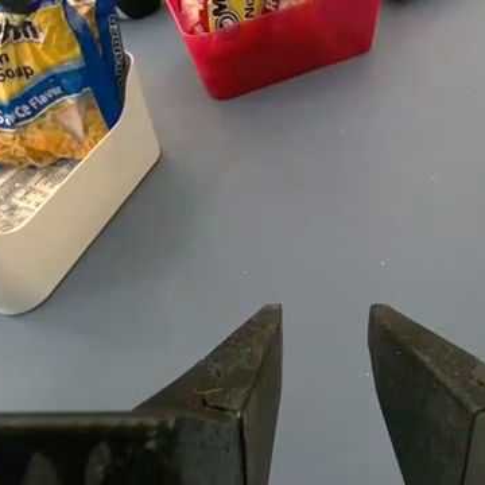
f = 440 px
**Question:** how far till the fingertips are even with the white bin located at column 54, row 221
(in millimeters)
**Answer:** Roughly 168 mm

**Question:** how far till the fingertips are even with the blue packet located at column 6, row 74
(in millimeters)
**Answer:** Roughly 188 mm

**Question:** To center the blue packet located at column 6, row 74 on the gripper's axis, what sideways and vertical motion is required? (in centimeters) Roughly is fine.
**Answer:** Left by 18 cm; up by 6 cm

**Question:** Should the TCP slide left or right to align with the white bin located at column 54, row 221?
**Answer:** Left

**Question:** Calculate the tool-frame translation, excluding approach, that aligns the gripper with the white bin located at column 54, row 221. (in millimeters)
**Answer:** Left by 158 mm; down by 24 mm

